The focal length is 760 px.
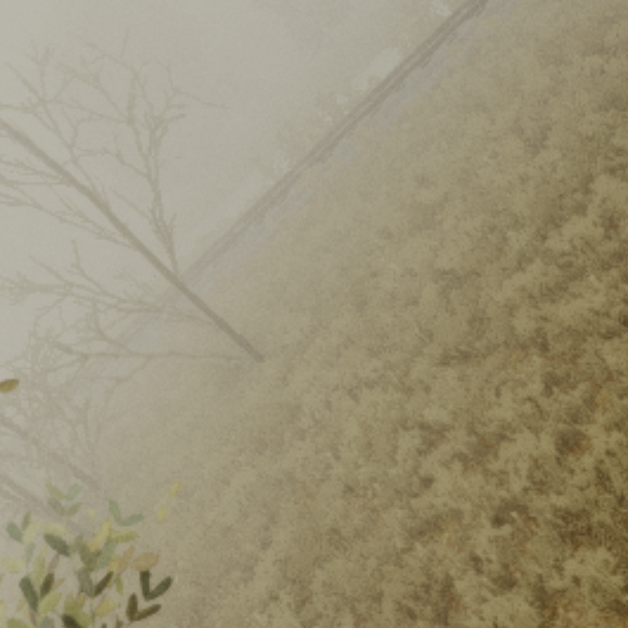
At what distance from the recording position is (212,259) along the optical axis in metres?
24.2

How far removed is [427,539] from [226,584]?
3.01m

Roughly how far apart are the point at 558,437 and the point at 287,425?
17.7ft

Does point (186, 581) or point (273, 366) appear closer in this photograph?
point (186, 581)

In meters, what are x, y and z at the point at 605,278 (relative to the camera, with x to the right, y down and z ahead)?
(2.94, -0.40, 7.65)

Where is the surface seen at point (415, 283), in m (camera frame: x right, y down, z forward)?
(1.51, -0.52, 11.23)

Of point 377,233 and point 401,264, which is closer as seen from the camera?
point 401,264

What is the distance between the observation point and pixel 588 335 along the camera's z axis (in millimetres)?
7688

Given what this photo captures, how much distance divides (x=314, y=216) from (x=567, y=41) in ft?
28.9

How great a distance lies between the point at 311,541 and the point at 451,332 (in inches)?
113

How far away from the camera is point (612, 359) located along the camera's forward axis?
6823mm

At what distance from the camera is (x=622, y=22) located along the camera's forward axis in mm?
11511

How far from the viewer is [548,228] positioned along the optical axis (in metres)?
9.32

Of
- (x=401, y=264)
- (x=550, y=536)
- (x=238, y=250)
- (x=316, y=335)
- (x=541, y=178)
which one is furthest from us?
(x=238, y=250)

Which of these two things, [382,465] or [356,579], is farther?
[382,465]

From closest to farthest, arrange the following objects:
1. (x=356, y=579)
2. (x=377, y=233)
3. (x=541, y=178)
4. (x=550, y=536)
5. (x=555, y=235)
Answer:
(x=550, y=536) < (x=356, y=579) < (x=555, y=235) < (x=541, y=178) < (x=377, y=233)

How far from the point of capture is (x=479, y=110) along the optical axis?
1524 centimetres

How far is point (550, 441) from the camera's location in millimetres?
6610
